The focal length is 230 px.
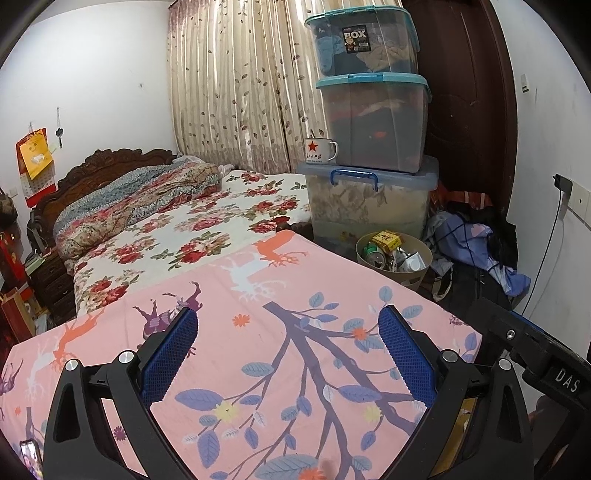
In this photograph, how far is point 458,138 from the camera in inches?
39.17

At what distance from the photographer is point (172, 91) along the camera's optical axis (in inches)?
71.95

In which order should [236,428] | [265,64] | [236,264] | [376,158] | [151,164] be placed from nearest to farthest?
1. [236,428]
2. [236,264]
3. [376,158]
4. [265,64]
5. [151,164]

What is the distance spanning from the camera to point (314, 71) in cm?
106.8

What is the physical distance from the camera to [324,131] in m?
1.261

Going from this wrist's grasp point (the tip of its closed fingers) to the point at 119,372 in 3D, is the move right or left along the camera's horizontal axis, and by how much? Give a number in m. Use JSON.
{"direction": "left", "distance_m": 0.060}

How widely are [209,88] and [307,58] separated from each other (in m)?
0.991

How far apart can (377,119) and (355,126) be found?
0.255 feet

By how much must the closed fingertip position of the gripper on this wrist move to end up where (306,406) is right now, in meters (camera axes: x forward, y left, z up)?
(0.106, -0.022, -0.166)

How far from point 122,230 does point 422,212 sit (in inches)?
60.90

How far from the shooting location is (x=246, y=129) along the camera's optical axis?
1.590 metres

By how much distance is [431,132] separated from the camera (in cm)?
109.9

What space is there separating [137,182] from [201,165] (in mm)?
710

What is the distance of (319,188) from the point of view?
2.449 ft

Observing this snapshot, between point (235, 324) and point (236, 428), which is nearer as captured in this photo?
point (236, 428)

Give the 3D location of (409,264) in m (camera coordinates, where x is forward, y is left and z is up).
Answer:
(0.476, -0.279, -0.037)

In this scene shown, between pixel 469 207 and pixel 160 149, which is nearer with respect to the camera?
pixel 469 207

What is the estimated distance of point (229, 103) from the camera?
151.4 centimetres

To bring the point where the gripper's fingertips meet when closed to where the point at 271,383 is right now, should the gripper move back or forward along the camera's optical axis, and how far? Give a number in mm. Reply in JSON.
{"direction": "forward", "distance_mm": 140}

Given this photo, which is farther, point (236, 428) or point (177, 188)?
point (177, 188)

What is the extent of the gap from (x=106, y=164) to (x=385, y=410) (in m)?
2.551

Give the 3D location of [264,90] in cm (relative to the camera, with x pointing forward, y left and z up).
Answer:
(131.8, 18.0, 111.7)

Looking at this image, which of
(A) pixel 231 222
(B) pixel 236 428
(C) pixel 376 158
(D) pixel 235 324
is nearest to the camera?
(B) pixel 236 428

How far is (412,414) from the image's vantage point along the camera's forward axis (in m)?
0.197

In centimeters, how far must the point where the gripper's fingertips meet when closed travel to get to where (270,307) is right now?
29.5

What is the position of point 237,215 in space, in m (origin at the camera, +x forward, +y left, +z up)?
(1.078, 0.255, 0.163)

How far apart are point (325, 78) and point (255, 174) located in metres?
1.185
